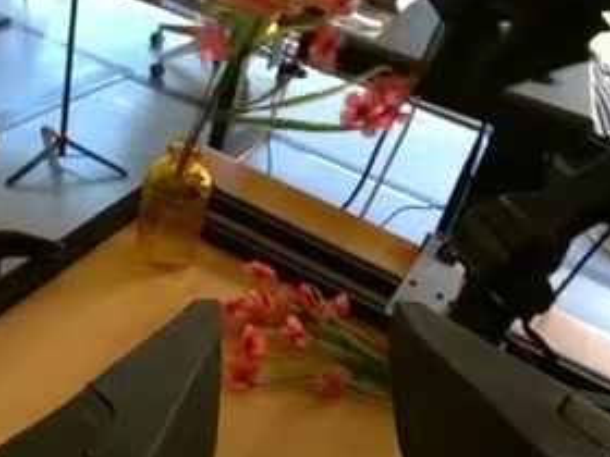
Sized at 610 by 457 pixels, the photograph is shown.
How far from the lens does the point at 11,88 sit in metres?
2.62

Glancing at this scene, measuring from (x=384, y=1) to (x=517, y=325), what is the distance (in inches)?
24.03

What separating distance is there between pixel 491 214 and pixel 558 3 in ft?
0.84

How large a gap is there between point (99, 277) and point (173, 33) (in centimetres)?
290.5

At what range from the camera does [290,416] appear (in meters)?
0.59

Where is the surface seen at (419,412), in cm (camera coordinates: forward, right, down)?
(9.1, 1.4, 2.3)

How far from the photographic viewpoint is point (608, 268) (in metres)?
2.70

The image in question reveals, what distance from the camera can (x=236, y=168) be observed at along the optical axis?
0.88 meters

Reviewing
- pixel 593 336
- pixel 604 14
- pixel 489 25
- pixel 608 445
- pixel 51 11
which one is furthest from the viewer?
pixel 51 11

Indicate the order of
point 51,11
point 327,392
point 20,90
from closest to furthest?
1. point 327,392
2. point 20,90
3. point 51,11

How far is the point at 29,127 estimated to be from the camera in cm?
243.2

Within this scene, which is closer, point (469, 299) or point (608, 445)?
point (608, 445)

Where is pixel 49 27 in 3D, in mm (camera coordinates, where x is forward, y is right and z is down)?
(3176, -1199, -942)

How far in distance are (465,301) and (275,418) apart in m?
0.23

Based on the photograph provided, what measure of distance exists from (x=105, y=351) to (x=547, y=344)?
16.97 inches

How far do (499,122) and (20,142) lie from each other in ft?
6.05

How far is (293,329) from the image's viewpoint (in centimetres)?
64.0

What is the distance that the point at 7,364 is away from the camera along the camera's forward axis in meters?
0.55

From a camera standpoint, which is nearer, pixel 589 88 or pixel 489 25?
pixel 489 25

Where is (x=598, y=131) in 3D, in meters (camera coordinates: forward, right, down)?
(0.997, 0.397, -0.133)

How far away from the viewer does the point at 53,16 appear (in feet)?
10.87

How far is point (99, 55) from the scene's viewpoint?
310.0 cm
